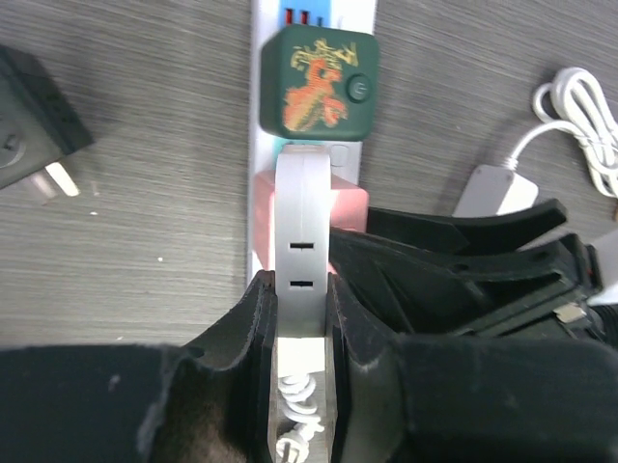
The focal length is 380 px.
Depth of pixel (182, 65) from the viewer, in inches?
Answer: 9.9 in
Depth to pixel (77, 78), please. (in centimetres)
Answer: 23.6 cm
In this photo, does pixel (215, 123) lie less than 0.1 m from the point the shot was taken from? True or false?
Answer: False
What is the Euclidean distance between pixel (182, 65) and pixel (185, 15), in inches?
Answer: 1.2 in
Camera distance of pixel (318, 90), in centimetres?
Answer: 19.7 cm
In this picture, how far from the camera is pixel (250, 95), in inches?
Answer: 10.7 in
